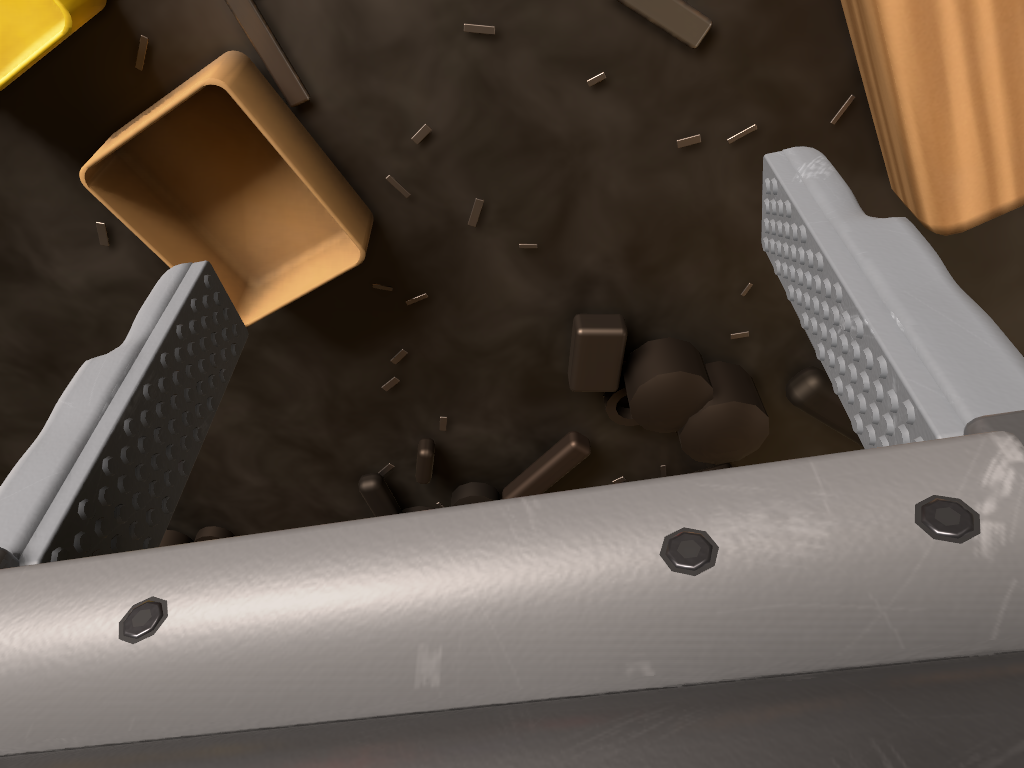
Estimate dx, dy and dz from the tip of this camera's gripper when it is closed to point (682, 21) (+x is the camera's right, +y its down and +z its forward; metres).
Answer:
(0.100, -0.174, 0.259)

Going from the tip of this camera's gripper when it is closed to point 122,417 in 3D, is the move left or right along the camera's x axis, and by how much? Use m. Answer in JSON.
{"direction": "left", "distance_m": 0.056}

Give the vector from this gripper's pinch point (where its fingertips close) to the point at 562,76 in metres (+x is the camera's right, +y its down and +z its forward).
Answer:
(0.035, -0.153, 0.283)

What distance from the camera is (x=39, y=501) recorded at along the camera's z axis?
0.104m

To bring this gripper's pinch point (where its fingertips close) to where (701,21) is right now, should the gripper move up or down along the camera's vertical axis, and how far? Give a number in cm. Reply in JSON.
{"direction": "up", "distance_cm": 17.4}

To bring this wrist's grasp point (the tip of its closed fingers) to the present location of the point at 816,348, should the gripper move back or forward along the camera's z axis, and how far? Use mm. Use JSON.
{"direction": "back", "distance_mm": 31}

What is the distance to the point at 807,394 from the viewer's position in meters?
0.573

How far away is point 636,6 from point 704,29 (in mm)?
41

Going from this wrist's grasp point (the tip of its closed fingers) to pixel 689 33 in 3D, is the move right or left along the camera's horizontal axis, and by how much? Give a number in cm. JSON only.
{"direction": "right", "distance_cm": 10.5}

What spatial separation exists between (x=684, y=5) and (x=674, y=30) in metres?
0.013

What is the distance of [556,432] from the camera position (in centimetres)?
63.0

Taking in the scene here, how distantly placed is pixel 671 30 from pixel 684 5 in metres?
0.014

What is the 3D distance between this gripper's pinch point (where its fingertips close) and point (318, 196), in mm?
305

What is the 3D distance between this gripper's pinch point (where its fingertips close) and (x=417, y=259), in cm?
37.2

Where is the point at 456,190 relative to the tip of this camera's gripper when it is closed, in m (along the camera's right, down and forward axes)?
(-0.030, -0.098, 0.329)

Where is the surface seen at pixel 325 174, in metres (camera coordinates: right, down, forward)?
(-0.112, -0.126, 0.445)

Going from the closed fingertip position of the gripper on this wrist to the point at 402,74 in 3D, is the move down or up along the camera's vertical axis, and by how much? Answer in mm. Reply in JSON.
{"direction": "up", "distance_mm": 153}

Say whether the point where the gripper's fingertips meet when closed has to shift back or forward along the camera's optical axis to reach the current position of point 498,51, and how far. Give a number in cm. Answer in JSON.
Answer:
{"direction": "forward", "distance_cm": 27.3}

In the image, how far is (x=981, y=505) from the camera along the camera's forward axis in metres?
0.060

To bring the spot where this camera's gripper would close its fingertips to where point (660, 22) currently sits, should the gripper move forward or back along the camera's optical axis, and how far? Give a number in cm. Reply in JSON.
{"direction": "forward", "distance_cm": 25.9}
